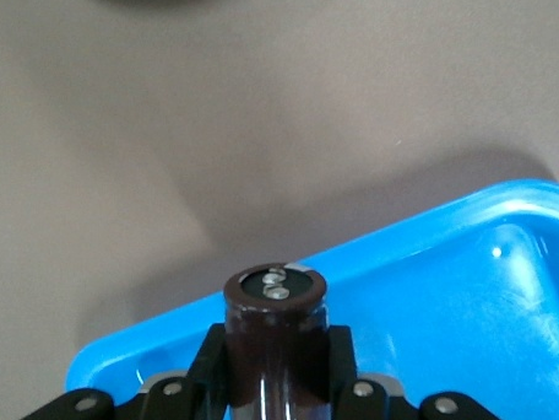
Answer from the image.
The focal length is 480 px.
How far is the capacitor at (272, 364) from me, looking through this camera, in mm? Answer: The depth is 128mm.
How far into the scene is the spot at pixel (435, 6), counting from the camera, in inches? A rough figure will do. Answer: I'd estimate 8in.
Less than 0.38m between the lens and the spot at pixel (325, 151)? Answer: Yes
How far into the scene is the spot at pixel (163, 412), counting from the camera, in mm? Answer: I'd estimate 112mm.
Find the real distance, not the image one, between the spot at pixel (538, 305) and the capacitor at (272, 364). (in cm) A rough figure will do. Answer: I'd say 15cm.
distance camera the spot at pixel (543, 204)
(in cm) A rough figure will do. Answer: Close to 17cm.
